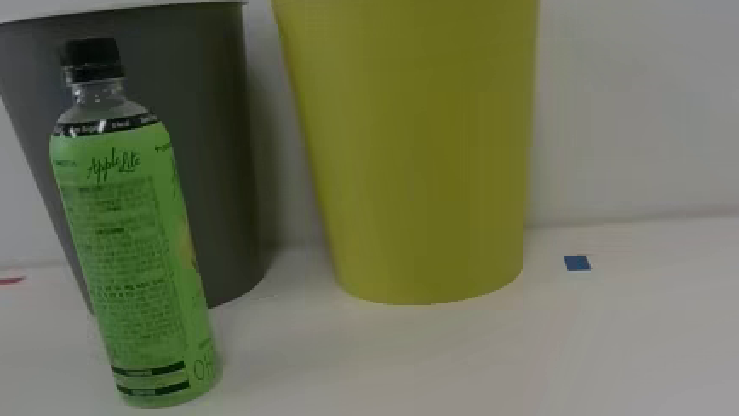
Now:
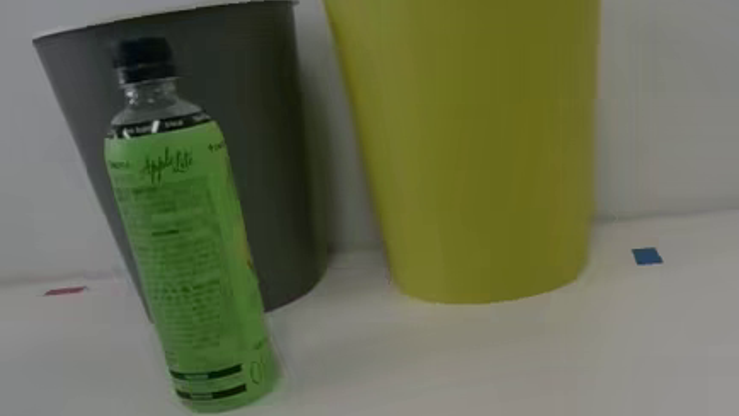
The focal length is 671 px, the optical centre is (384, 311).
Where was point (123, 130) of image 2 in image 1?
[69, 129]
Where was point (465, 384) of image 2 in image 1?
[402, 383]
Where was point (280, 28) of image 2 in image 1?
[228, 29]
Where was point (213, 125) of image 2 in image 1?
[160, 126]
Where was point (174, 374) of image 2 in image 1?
[116, 369]
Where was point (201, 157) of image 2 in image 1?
[148, 158]
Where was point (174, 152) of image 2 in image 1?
[120, 152]
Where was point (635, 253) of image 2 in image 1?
[567, 259]
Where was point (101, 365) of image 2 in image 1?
[40, 360]
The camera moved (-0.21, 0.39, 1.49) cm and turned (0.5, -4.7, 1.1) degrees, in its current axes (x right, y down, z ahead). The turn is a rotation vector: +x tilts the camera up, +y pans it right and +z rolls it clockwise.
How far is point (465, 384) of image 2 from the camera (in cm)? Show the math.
In image 1: (402, 383)
Lens distortion: small
With the camera's turn undone = (402, 383) rotated by (-0.5, 4.7, -1.1) degrees = (459, 388)
Shift in x = 459 - 465 = -6 px, too small to triangulate
Estimated depth: about 38.3 cm
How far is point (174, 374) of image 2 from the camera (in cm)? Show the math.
In image 1: (116, 369)
Lens distortion: small
With the camera's turn undone = (116, 369) rotated by (-0.5, 4.7, -1.1) degrees = (179, 378)
Shift in x = 179 - 174 = 5 px, too small to triangulate
Estimated depth: about 39.0 cm
